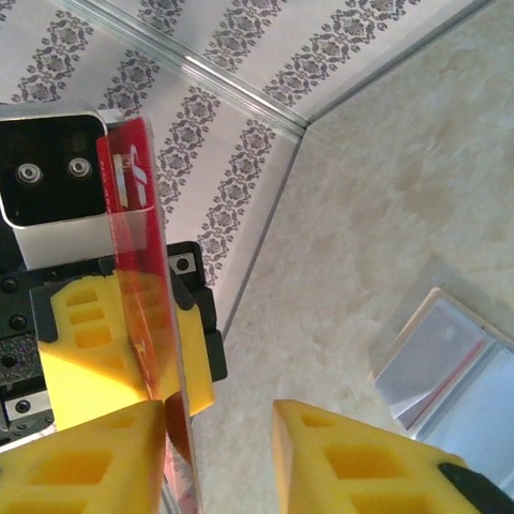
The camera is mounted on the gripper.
**Question:** what in-plane offset gets the end effector aligned with the card located at (139, 258) in the wrist cam view
**Answer:** 0.02 m left; 0.03 m up.

